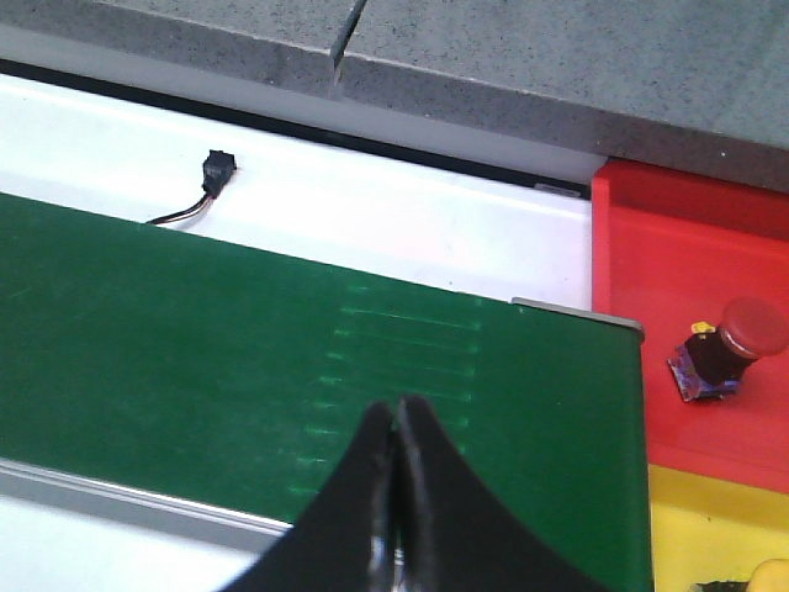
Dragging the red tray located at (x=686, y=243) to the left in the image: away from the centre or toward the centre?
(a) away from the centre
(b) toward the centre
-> b
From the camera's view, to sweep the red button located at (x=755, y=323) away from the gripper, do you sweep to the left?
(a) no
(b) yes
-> a
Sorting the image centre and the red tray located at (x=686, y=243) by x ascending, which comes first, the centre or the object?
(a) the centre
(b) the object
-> a
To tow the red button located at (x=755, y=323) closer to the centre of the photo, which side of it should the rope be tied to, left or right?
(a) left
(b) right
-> a
